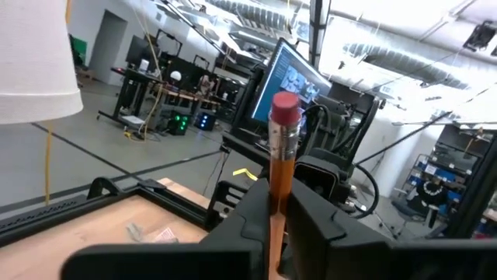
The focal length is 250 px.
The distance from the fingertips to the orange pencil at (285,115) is 4 cm.
